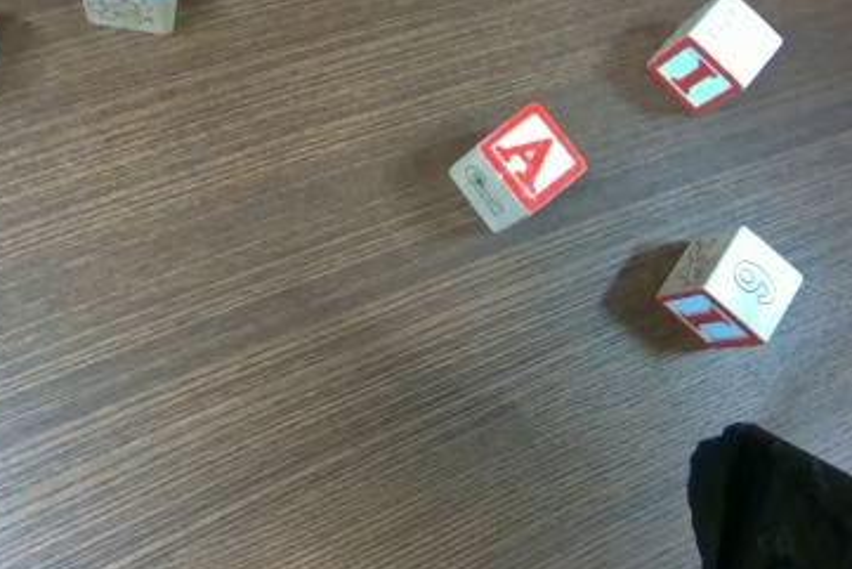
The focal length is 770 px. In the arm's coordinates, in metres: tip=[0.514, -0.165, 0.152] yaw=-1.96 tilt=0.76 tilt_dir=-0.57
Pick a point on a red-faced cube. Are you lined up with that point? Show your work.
Red-faced cube: at (522, 164)
Spot straight below the gripper: (253, 437)
Gap right in the image ~ 0.083 m
Gap up in the image ~ 0.088 m
Image right, in the arm's axes = (cos(yaw), sin(yaw)) = (cos(-1.96), sin(-1.96)) = (-0.379, -0.925)
Image up, in the arm's axes = (-sin(yaw), cos(yaw)) = (0.925, -0.379)
Move = gap right * image right + gap up * image up = 0.083 * (-0.379, -0.925) + 0.088 * (0.925, -0.379) = (0.050, -0.110) m
Goal = tip + move = (0.514, -0.165) + (0.050, -0.110) = (0.564, -0.275) m
Length of the move = sqrt(0.050**2 + (-0.110)**2) = 0.121 m
Lined up (within 0.02 m)? 0.121 >= 0.02, so no
